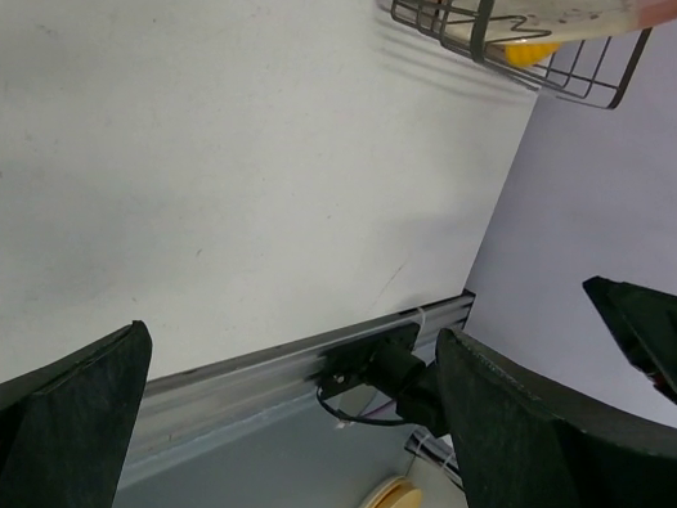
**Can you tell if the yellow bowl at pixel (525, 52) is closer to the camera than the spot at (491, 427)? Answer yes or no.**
No

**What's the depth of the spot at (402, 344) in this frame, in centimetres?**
Approx. 71.2 centimetres

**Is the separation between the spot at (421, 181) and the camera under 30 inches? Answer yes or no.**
Yes

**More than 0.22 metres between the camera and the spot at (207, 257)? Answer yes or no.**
Yes

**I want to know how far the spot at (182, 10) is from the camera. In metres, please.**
Approx. 0.299 metres

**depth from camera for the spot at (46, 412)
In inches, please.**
Approx. 3.5 inches

